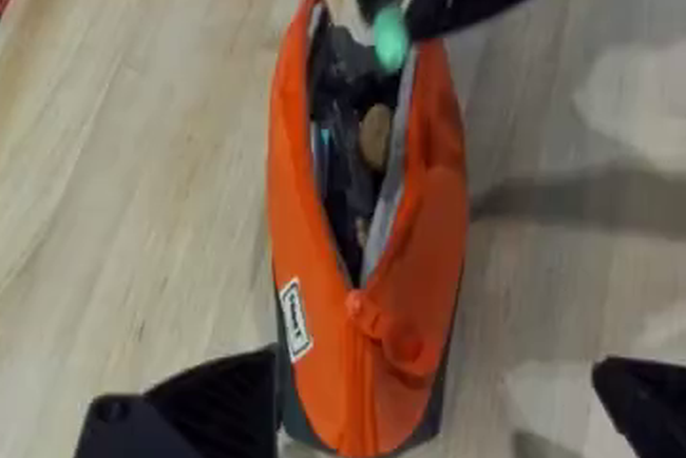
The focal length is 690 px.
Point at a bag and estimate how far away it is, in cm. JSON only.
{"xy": [369, 310], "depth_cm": 27.0}
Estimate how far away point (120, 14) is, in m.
0.48
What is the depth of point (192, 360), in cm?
38.2
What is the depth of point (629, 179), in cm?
37.9
